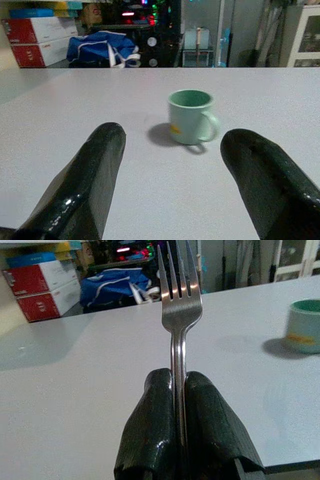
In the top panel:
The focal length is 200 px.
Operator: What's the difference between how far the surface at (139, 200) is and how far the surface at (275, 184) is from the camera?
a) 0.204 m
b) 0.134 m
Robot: a) 0.204 m
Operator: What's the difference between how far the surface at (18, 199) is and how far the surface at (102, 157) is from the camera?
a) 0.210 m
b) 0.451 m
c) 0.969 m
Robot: a) 0.210 m
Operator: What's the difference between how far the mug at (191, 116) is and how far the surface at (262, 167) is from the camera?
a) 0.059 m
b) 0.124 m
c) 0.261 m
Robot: c) 0.261 m
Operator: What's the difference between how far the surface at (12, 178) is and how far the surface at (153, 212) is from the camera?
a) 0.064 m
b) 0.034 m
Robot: a) 0.064 m
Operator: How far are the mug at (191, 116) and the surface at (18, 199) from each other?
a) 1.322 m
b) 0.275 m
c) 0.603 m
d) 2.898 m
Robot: b) 0.275 m
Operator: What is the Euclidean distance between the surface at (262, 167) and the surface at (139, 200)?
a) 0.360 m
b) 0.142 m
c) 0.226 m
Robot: c) 0.226 m
